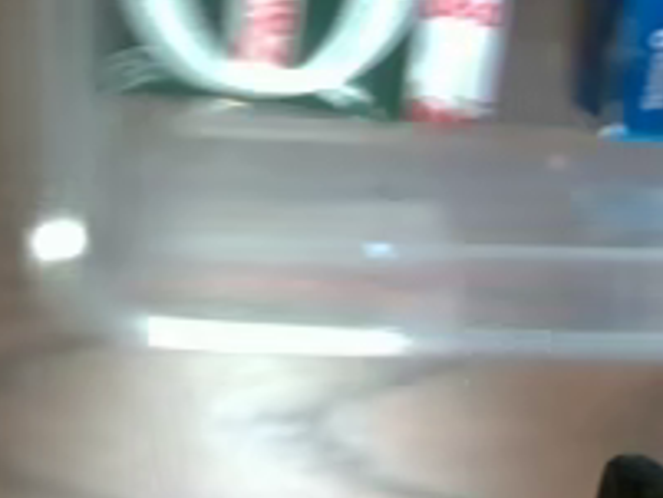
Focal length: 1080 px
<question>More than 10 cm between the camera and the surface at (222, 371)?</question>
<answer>yes</answer>
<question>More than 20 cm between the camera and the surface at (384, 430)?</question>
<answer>yes</answer>
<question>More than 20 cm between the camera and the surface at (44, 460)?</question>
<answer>yes</answer>
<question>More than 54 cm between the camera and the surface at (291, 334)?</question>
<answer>no</answer>
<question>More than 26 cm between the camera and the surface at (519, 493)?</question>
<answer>yes</answer>
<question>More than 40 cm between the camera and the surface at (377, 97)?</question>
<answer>no</answer>
